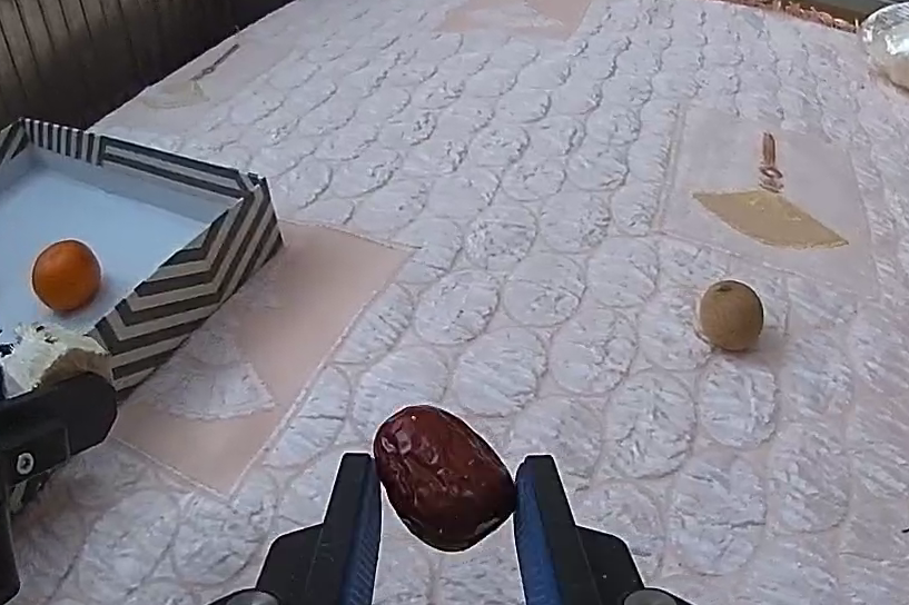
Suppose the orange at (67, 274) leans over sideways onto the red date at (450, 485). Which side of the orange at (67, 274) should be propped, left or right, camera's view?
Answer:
right
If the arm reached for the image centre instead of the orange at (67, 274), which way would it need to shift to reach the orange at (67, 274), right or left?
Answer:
left
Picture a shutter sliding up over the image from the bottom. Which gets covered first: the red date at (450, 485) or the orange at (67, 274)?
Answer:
the red date
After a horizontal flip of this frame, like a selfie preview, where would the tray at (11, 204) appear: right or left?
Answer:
right
